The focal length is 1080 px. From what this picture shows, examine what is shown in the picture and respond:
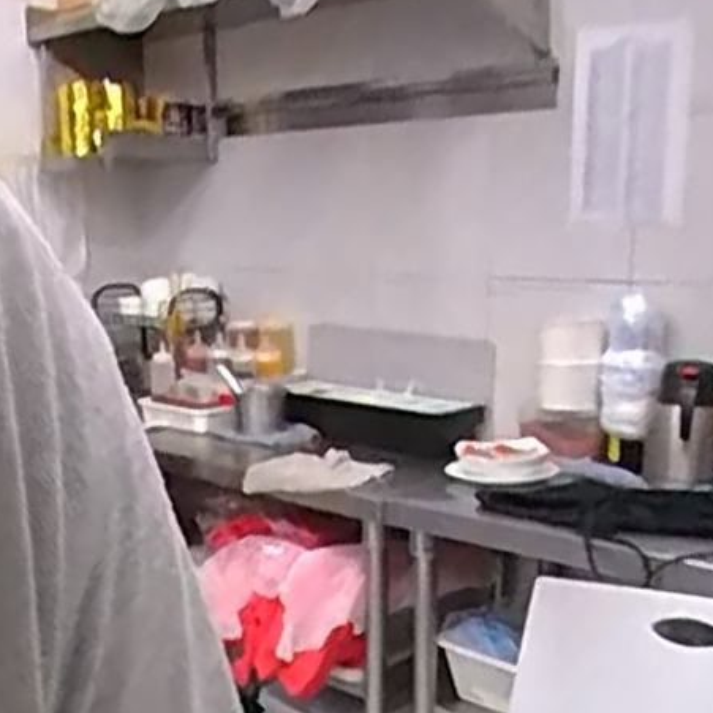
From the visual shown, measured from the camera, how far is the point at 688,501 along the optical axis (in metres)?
1.480

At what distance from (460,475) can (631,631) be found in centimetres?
43.3

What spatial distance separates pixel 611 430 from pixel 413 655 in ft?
1.476

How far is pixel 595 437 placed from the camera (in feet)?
5.427

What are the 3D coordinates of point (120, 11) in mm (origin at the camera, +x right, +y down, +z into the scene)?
(-408, -593, 1937)

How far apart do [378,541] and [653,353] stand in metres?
0.486

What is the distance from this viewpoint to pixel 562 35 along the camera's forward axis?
5.026 ft

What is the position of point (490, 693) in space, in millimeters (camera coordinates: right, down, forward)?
(192, 481, 1514)

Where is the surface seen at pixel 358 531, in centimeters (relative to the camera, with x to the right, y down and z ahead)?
(0.3, 27.0, 164.9)

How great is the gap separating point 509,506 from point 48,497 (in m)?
1.306

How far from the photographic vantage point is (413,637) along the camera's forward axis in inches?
63.21

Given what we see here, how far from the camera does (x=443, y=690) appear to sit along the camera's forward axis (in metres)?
1.564

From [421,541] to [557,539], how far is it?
9.73 inches

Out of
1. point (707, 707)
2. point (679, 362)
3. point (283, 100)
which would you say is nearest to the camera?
point (707, 707)

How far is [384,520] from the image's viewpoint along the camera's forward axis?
1.562 m

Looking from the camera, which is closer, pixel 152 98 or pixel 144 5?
pixel 144 5

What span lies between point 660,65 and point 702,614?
75.2 cm

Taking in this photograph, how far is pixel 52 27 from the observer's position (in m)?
2.084

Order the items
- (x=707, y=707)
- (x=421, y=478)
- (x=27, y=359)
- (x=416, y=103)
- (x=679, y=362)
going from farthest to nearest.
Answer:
(x=416, y=103) → (x=421, y=478) → (x=679, y=362) → (x=707, y=707) → (x=27, y=359)

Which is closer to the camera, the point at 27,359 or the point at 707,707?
the point at 27,359

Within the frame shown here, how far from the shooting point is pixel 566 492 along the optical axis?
4.739ft

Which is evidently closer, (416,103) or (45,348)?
(45,348)

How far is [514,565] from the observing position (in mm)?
1726
